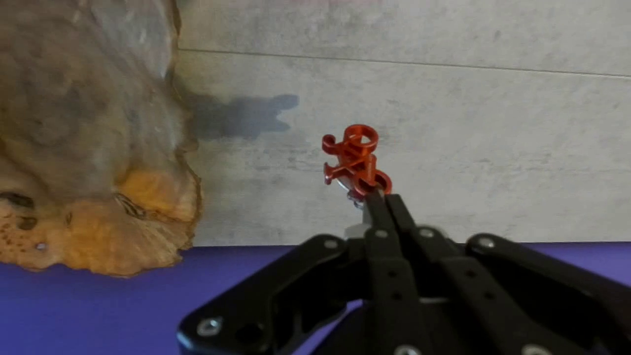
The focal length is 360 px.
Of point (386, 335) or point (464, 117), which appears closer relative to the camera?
point (386, 335)

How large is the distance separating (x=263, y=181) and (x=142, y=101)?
13.2 cm

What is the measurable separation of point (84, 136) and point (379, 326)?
298 mm

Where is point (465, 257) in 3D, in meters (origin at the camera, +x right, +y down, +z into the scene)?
(0.043, 0.023, 0.105)

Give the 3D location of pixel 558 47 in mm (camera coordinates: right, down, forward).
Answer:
(190, -104, 285)

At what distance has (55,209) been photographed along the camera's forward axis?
0.315 m

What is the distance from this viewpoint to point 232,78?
28.2cm

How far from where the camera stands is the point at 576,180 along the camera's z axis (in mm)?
387

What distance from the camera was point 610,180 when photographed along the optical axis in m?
0.392

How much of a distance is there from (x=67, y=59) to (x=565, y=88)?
0.388m

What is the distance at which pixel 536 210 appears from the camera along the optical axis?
1.360 ft

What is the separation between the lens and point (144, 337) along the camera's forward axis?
1.231ft

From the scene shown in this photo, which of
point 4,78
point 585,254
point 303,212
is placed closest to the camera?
point 4,78

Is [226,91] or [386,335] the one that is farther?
[226,91]

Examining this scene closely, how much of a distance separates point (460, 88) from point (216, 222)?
271 millimetres

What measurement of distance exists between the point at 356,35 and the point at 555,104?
0.632 ft

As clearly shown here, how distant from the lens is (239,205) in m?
0.374

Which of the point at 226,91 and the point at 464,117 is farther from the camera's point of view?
the point at 464,117

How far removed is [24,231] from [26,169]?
5.7 cm

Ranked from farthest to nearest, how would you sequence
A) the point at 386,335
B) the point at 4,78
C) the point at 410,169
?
the point at 410,169, the point at 4,78, the point at 386,335

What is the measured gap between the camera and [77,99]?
0.883ft

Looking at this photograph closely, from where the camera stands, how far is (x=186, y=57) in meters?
0.268

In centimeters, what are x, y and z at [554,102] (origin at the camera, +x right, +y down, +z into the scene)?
(20.8, -6.8, 31.8)
